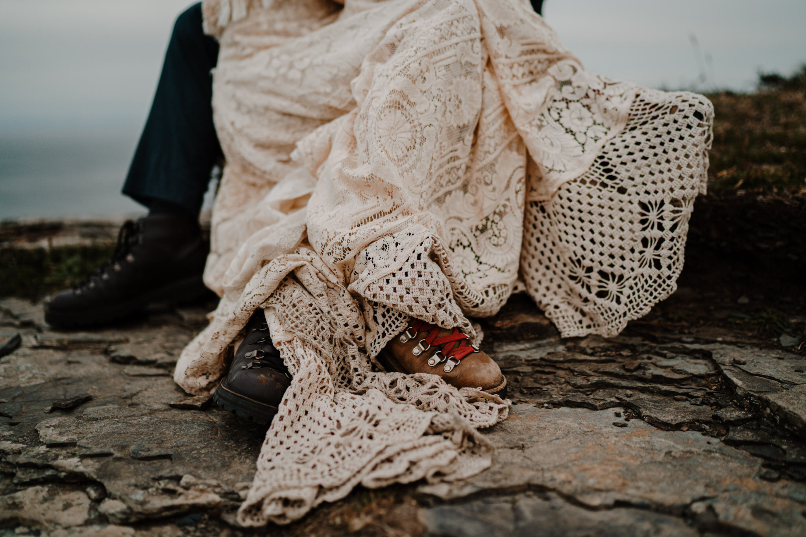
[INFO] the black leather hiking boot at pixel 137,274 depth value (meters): 1.050
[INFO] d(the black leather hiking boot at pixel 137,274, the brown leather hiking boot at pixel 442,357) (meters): 0.650
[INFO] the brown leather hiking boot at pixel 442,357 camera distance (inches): 27.9
